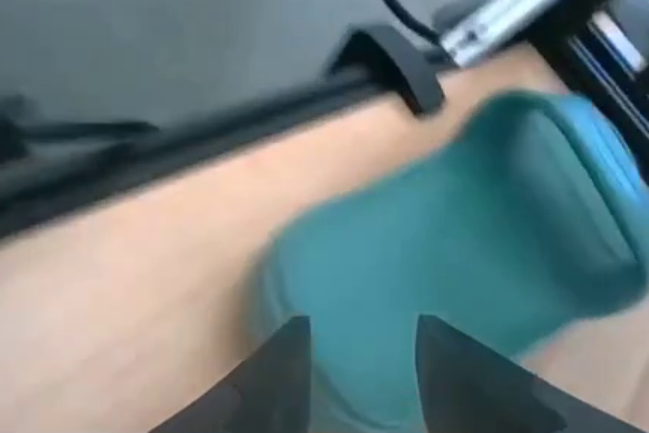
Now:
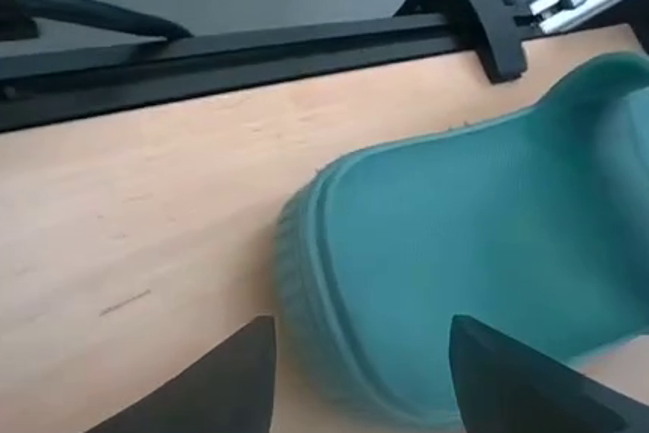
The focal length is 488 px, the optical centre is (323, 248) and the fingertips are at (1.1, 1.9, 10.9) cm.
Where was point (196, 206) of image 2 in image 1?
[174, 276]
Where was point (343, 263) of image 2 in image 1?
[307, 305]
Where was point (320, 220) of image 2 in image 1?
[283, 273]
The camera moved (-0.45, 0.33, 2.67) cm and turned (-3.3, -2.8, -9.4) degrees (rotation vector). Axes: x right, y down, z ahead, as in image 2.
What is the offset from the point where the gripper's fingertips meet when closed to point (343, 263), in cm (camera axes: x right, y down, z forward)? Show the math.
Same point in image 1: (307, 305)
Lens distortion: small
Without the rotation = (307, 305) rotated by (3.3, 2.8, 9.4) degrees = (324, 275)
Disparity in x = 324 - 343 = -19 px
Pixels from centre = 324 - 323 = 1 px
Depth = (focal length * move right - pixels from centre * move ahead) / disparity = (488 * (-0.45) - 1 * 2.67) / (-19) = (-219.6 - 2.67) / (-19) = -222.27 / (-19) = 11.7 cm
Right of the camera = (x - centre x) * depth / focal length = (343 - 323) * 11.7 / 488 = 0.5 cm
Down from the camera = (y - centre y) * depth / focal length = (263 - 248) * 11.7 / 488 = 0.4 cm
From the fingertips = (right, down, depth) - fingertips = (0.5, 0.4, 11.7) - (1.1, 1.9, 10.9) = (-0.6, -1.5, 0.8) cm
Would closing now pinch that exact spot? maybe
